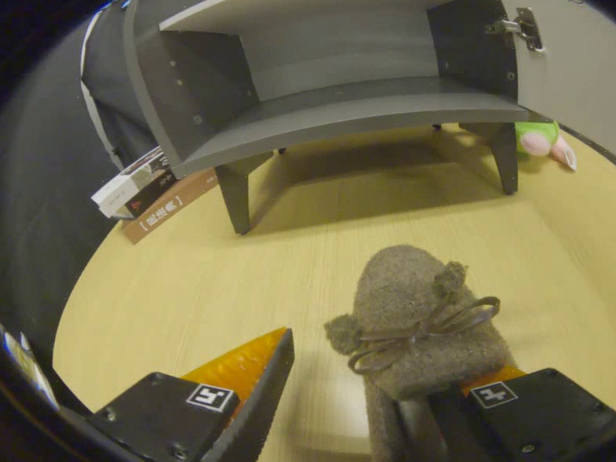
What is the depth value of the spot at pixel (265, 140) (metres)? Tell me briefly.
Approximately 0.193 meters.

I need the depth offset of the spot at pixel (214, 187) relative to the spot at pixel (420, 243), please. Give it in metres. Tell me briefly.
Depth difference is 0.254 meters.

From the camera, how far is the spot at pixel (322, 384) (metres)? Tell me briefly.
0.143 meters from the camera.

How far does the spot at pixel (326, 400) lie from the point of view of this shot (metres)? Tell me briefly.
I'd estimate 0.132 meters.

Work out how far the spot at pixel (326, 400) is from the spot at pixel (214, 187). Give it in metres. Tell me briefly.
Close to 0.461 meters.

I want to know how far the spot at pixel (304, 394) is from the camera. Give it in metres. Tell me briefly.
Roughly 0.139 meters.

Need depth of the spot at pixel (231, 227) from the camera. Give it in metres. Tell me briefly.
Roughly 0.340 meters from the viewpoint.

